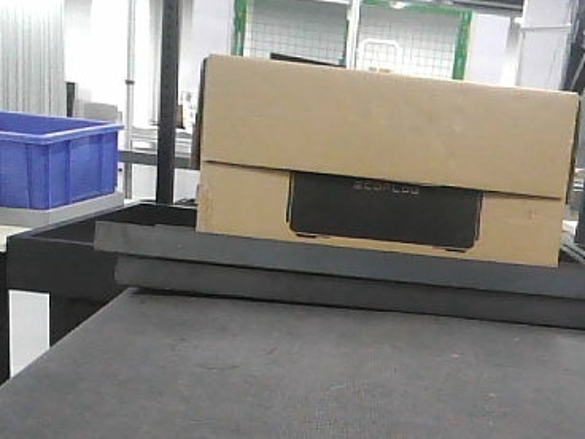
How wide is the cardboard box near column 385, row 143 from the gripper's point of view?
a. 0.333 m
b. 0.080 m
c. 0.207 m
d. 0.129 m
c.

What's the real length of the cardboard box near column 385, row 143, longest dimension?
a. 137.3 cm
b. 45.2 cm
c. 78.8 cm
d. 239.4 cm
b.

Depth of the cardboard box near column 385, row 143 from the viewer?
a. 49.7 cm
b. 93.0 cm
b.

